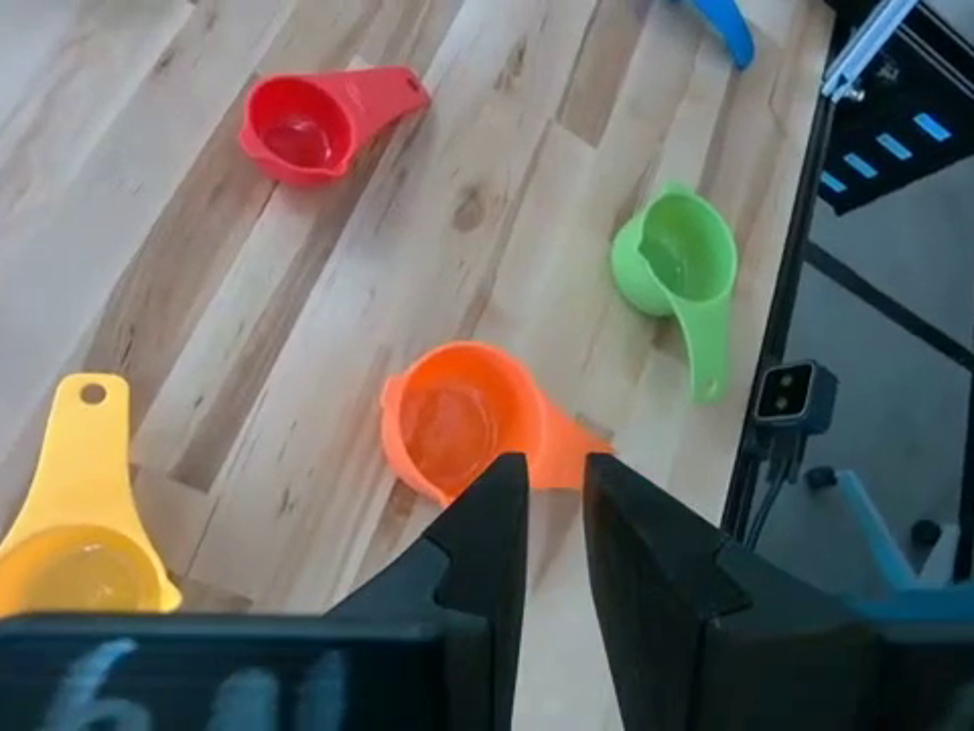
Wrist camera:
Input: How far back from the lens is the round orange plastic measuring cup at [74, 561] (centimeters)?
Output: Estimated at 29.2 cm.
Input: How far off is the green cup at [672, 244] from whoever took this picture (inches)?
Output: 18.7 in from the camera.
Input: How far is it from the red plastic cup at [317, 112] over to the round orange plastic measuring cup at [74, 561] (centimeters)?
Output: Roughly 26.7 cm in a straight line.
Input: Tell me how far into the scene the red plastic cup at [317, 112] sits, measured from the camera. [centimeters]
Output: About 38.4 cm.
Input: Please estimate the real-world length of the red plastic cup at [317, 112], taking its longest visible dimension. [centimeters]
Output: Around 9.0 cm long.
